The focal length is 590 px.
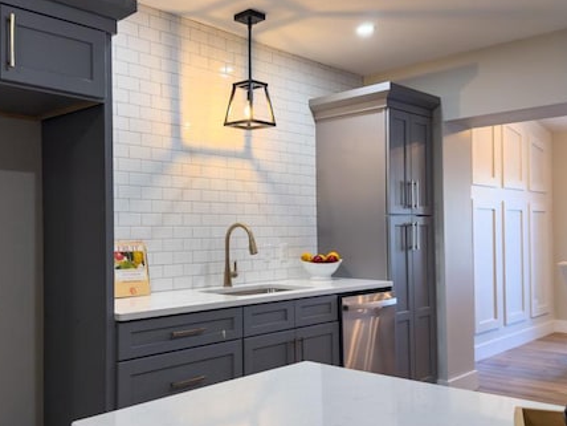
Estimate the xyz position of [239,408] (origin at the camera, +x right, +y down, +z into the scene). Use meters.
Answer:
(-0.09, 0.39, 1.18)

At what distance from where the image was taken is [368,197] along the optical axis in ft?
13.8

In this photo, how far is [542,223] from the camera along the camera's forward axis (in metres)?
7.31

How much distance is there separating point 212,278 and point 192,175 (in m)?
0.64

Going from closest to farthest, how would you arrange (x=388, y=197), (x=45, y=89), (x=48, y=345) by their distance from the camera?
(x=45, y=89), (x=48, y=345), (x=388, y=197)

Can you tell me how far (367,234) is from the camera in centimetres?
420

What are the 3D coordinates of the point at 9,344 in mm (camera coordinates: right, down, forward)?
(-1305, 627, 2722)

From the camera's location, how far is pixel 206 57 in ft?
12.1

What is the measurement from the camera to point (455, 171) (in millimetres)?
4694

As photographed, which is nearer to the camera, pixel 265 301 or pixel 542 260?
pixel 265 301

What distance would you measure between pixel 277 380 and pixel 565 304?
6.85m

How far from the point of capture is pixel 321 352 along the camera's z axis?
3.42 m

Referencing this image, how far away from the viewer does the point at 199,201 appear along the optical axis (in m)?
3.60

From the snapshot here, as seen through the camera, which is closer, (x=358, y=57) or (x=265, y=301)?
(x=265, y=301)

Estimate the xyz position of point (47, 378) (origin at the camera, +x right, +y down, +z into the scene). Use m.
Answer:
(-1.15, 0.81, 2.78)

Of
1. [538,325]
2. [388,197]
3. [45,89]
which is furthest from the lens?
[538,325]

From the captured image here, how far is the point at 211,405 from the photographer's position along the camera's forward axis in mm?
1194

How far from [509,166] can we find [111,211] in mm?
5037

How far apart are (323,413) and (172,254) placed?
2.38 m

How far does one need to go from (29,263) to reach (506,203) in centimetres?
508

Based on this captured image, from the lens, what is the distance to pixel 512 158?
6.53 m

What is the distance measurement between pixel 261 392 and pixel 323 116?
3340 millimetres

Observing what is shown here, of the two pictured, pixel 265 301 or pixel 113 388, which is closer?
pixel 113 388
